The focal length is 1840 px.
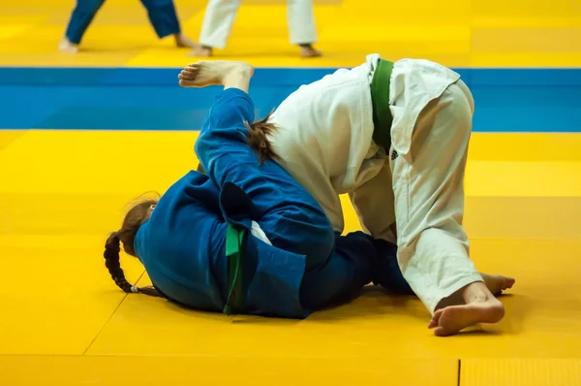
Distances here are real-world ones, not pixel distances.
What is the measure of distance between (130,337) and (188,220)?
37 cm

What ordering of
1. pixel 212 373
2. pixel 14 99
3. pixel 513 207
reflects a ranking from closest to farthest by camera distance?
pixel 212 373 < pixel 513 207 < pixel 14 99

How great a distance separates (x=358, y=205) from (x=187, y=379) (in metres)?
1.49

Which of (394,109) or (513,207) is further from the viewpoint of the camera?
(513,207)

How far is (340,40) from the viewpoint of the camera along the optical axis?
12937 millimetres

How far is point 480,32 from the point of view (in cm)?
1326

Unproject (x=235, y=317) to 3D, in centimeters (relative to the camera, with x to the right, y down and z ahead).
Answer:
(-15, 34, 500)

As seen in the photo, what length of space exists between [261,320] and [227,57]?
280 inches

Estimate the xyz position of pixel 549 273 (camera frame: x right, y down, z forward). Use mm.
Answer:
(791, 244, 5609)

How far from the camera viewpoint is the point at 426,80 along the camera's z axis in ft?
16.6

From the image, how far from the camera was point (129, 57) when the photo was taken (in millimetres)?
12133

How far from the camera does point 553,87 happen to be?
10.9 metres

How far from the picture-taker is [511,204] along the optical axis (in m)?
7.12

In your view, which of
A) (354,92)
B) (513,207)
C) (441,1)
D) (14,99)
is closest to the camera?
(354,92)

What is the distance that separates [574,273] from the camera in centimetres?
557

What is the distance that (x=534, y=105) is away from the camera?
10375 millimetres

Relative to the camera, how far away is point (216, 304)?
501 centimetres

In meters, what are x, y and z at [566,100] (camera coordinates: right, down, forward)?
(1.59, -0.53, 10.55)

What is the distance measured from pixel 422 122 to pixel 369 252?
22.7 inches

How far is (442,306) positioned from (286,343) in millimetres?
451

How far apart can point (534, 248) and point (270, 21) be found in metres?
8.74

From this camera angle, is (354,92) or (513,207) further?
(513,207)

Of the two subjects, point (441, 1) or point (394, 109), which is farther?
point (441, 1)
